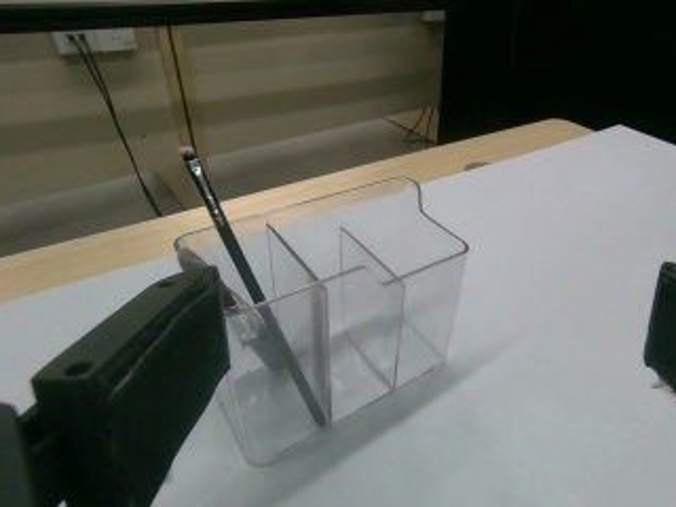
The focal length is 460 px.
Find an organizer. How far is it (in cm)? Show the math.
Location: (330, 256)
Opposite edges: (309, 201), (364, 406)
Apparent size = sqrt((364 - 309)^2 + (406 - 201)^2) = 212 px
Real size ≈ 11.3 cm
Distance from the camera = focal length * real size / apparent size = 460 * 11.3 / 212 = 24.5 cm
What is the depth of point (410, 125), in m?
2.155
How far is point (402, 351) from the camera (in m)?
0.242
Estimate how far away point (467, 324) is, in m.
0.309
